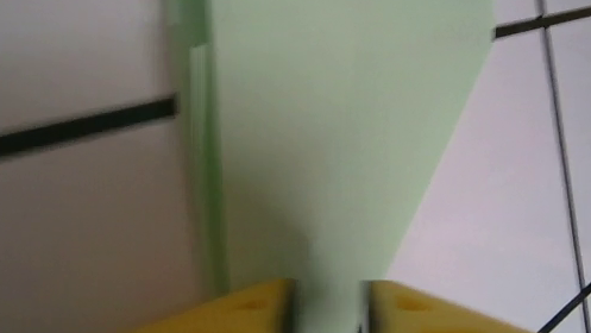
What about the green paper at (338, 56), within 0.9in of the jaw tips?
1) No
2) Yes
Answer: 1
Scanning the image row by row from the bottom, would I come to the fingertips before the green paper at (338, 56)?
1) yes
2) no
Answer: 1
